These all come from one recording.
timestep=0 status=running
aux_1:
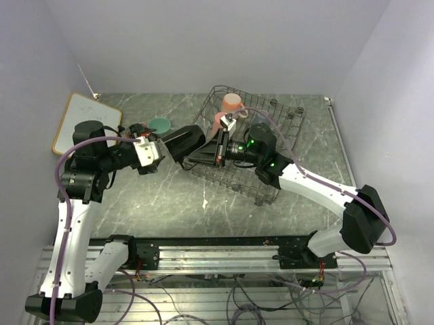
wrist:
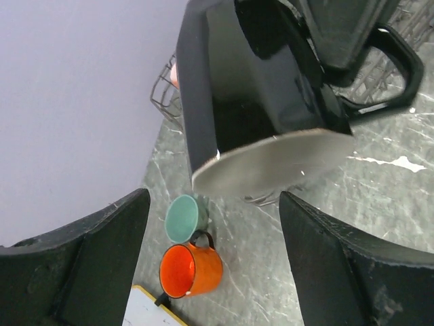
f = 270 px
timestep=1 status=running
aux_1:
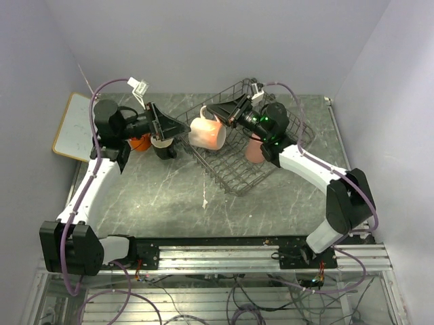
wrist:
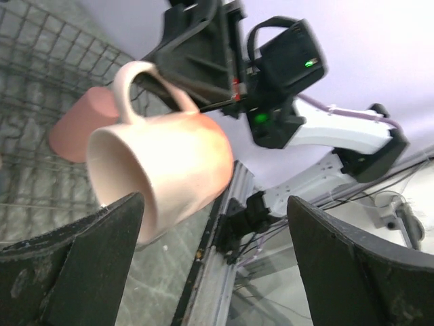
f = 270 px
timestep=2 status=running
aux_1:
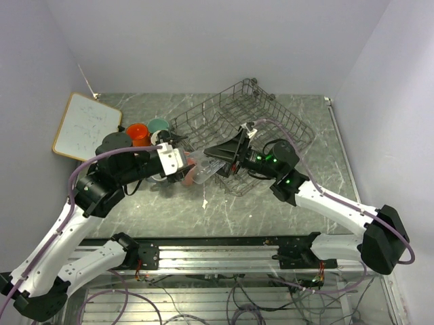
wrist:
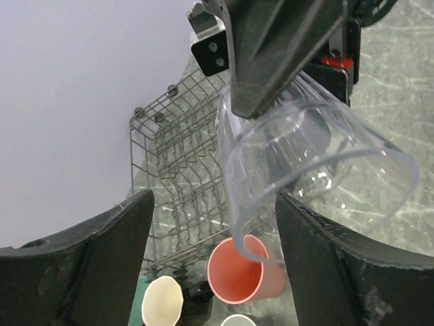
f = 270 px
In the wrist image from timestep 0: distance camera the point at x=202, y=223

approximately 0.518 m

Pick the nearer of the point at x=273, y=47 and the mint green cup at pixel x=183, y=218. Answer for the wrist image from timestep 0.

the point at x=273, y=47

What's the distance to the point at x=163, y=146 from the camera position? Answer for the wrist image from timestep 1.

approximately 0.192 m

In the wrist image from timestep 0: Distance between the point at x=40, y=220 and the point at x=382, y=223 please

approximately 0.641 m

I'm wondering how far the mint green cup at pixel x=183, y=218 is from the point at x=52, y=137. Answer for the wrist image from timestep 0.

approximately 0.322 m

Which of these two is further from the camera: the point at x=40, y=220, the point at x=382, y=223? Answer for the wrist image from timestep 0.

the point at x=40, y=220

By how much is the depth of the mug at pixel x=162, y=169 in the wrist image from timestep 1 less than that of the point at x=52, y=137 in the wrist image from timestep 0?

0.367 m

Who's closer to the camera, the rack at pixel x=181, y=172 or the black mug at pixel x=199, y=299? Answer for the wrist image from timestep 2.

the black mug

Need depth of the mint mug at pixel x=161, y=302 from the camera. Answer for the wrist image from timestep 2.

approximately 0.446 m

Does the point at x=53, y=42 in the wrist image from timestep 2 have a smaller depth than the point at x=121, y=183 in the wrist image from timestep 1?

no

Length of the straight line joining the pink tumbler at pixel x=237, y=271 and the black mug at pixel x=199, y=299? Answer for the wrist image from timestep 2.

approximately 0.076 m

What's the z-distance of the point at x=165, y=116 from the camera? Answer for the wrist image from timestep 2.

approximately 0.827 m

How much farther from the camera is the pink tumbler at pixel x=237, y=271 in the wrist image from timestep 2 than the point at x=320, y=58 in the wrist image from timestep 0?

0.301 m

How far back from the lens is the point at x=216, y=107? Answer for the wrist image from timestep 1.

approximately 0.242 m

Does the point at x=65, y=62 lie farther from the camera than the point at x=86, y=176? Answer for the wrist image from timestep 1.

yes

